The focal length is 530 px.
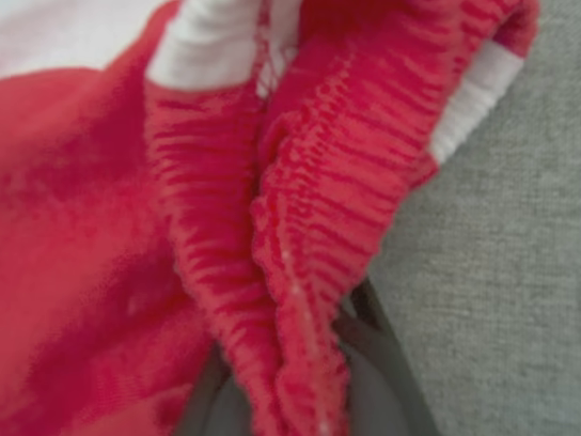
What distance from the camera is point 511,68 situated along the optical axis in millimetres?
80

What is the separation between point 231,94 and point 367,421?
4.7 cm

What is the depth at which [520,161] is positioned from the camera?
0.094 metres

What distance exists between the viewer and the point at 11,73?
3.92 inches

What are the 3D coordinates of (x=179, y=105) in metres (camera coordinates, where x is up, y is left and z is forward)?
(0.015, 0.015, 0.070)

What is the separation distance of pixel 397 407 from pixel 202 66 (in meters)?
0.050

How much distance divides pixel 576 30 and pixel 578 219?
0.036m

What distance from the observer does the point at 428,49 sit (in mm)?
68

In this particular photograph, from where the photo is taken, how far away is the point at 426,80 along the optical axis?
6.9cm

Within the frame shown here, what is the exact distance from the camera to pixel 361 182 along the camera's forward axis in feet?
0.247

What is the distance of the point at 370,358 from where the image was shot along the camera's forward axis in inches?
2.91

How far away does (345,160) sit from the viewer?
75 mm

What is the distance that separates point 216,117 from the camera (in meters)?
0.074

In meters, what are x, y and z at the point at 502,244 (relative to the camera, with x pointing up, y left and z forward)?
(-0.005, -0.037, 0.092)

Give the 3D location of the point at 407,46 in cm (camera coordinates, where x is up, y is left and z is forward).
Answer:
(2.3, -1.5, 6.9)
